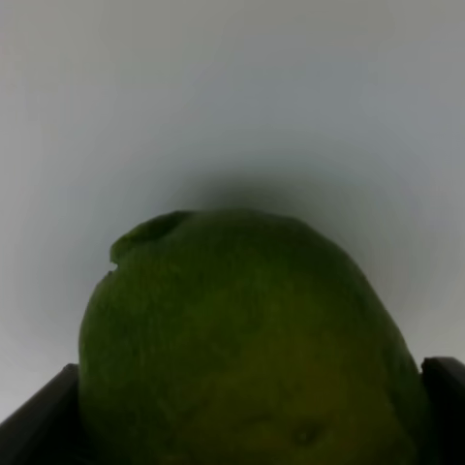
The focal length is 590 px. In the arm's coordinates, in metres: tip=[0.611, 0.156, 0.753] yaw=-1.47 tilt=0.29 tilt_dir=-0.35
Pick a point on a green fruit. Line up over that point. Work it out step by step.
Green fruit: at (249, 339)
Where the gripper would land: (265, 378)
Offset right in the image ≈ -0.008 m
Offset up in the image ≈ 0.020 m
Image right, in the arm's axes = (cos(yaw), sin(yaw)) = (cos(-1.47), sin(-1.47)) = (0.101, -0.995)
Image up, in the arm's axes = (-sin(yaw), cos(yaw)) = (0.995, 0.101)
Move = offset right × image right + offset up × image up = -0.008 × (0.101, -0.995) + 0.020 × (0.995, 0.101) = (0.019, 0.010) m
Goal = tip + move = (0.611, 0.156) + (0.019, 0.010) = (0.630, 0.166) m
Distance to move = √(0.019² + 0.010²) = 0.021 m
Already lined up (within 0.02 m)? 0.021 ≥ 0.02, so no
